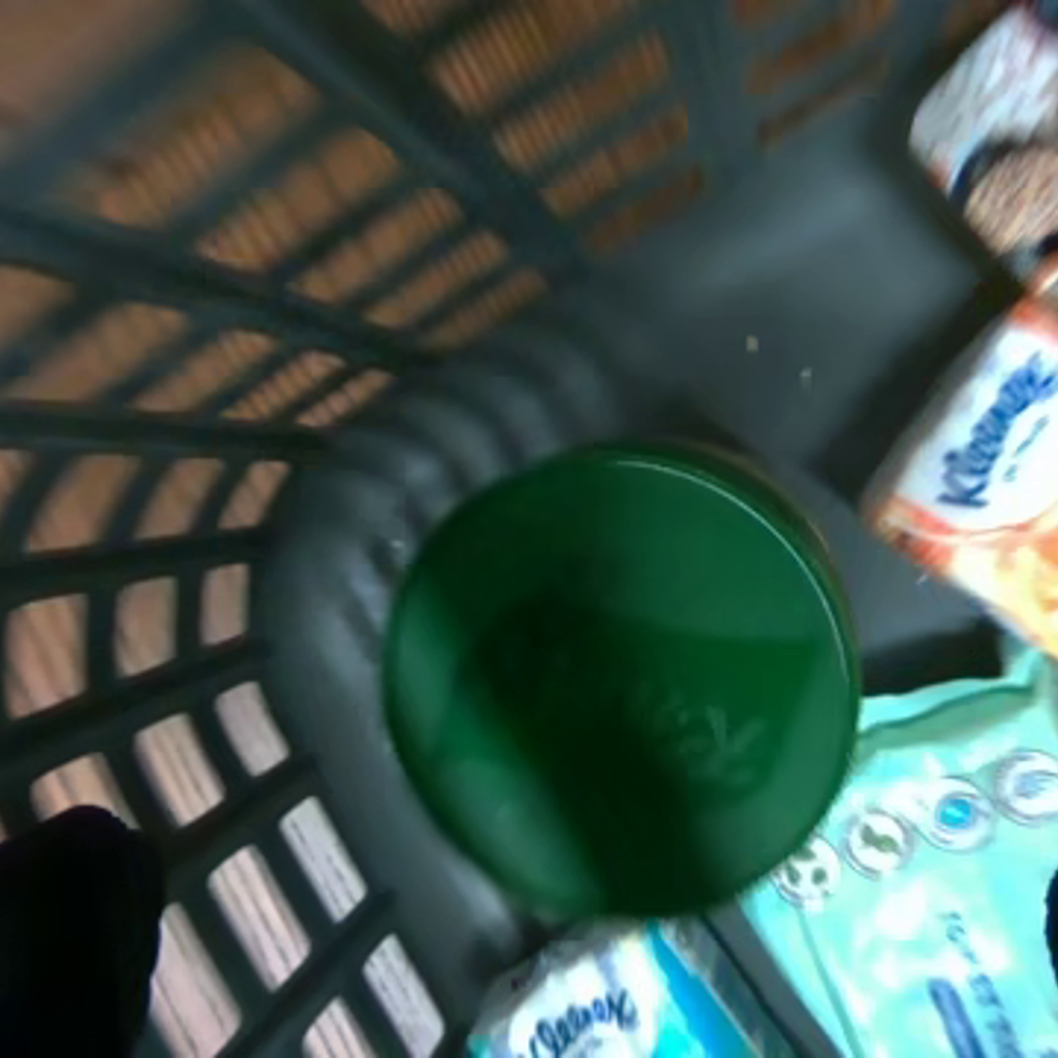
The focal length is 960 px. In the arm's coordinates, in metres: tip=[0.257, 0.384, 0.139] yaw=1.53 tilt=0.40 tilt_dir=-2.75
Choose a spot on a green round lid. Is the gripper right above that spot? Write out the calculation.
Green round lid: at (624, 686)
Where the gripper would land: (633, 762)
Gap right in the image ≈ -0.001 m
Gap up in the image ≈ 0.010 m
Image right, in the arm's axes = (cos(yaw), sin(yaw)) = (cos(1.53), sin(1.53)) = (0.041, 0.999)
Image up, in the arm's axes = (-sin(yaw), cos(yaw)) = (-0.999, 0.041)
Move = gap right × image right + gap up × image up = -0.001 × (0.041, 0.999) + 0.010 × (-0.999, 0.041) = (-0.010, -0.001) m
New position = tip + move = (0.257, 0.384) + (-0.010, -0.001) = (0.247, 0.383) m
Distance to move = √((-0.010)² + (-0.001)²) = 0.010 m
Lined up (within 0.02 m)? 0.010 < 0.02, so yes
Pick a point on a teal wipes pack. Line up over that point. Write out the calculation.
Teal wipes pack: at (897, 915)
Where the gripper would land: (633, 762)
Gap right in the image ≈ 0.044 m
Gap up in the image ≈ -0.049 m
Image right, in the arm's axes = (cos(yaw), sin(yaw)) = (cos(1.53), sin(1.53)) = (0.041, 0.999)
Image up, in the arm's axes = (-sin(yaw), cos(yaw)) = (-0.999, 0.041)
Move = gap right × image right + gap up × image up = 0.044 × (0.041, 0.999) + (-0.049) × (-0.999, 0.041) = (0.051, 0.042) m
New position = tip + move = (0.257, 0.384) + (0.051, 0.042) = (0.308, 0.426) m
Distance to move = √(0.051² + 0.042²) = 0.066 m
Lined up before moving (within 0.02 m)? 0.066 ≥ 0.02, so no
